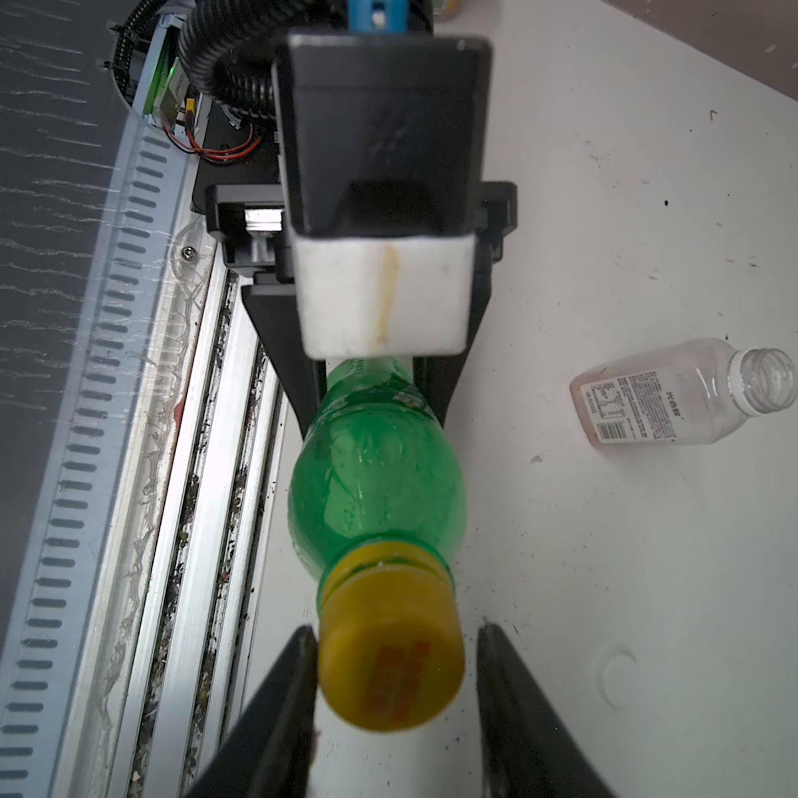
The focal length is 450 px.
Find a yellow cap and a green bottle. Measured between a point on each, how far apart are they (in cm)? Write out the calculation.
Yellow cap: at (391, 641), depth ≈ 8.3 cm
Green bottle: at (378, 480), depth ≈ 12.2 cm
Gap in the image plane ≈ 2.1 cm
Depth gap = 12.2 - 8.3 = 3.9 cm
Total distance = √(gap in the image plane² + depth gap²) = √(2.1² + 3.9²) = 4.4 cm
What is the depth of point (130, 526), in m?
0.292
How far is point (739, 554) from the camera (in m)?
0.451
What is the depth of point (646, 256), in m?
0.460
